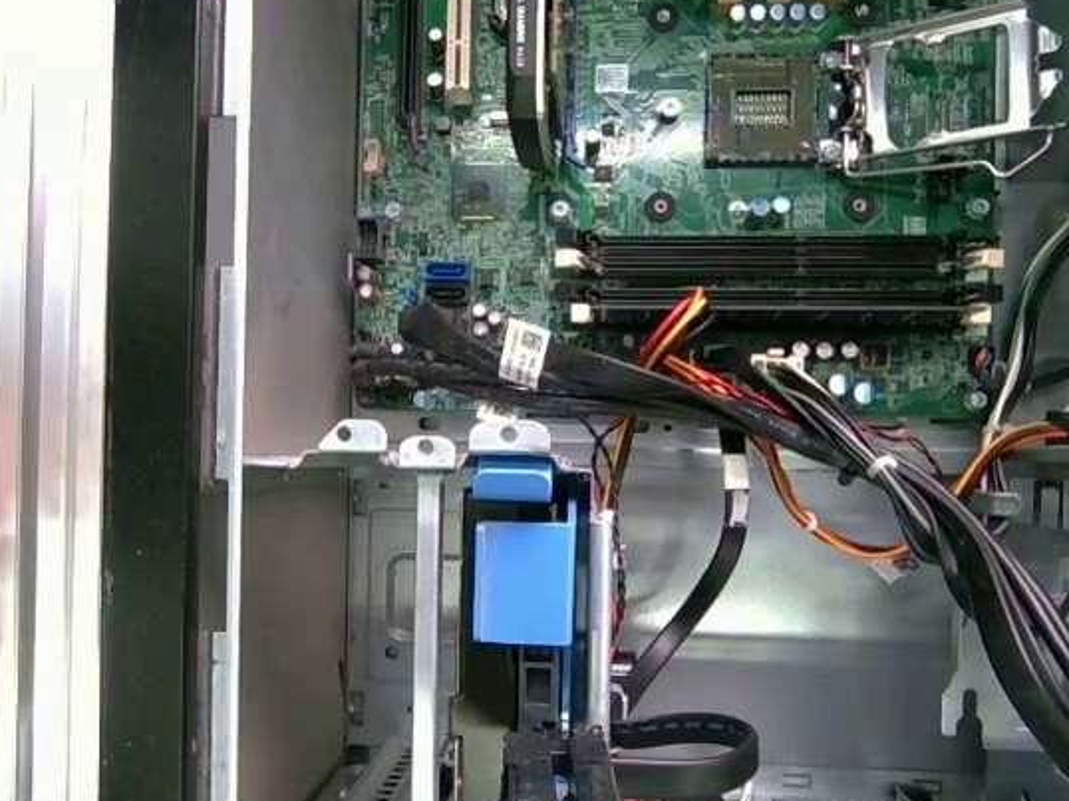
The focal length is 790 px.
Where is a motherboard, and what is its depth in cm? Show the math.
Position in the image: (595, 146)
Edges: (360, 196), (994, 196)
Size in the image = 994 - 360 = 634 px
Real size ~ 24.2 cm
Depth = focal length * real size / size in the image = 790 * 24.2 / 634 = 30.2 cm
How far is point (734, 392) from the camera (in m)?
0.253
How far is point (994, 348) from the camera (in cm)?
29.7
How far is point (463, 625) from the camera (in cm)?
17.5
